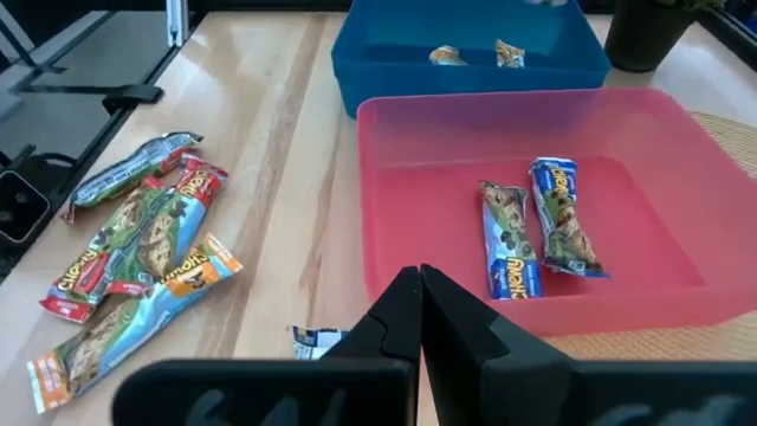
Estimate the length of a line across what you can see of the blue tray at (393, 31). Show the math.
Actual size: about 26.5 cm
Opposite edges: (332, 61), (590, 30)
Size in pixels = sqrt((590 - 332)^2 + (61 - 30)^2) = 260 px
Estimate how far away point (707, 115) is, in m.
0.396
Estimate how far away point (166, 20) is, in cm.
54.2
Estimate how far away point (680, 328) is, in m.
0.248
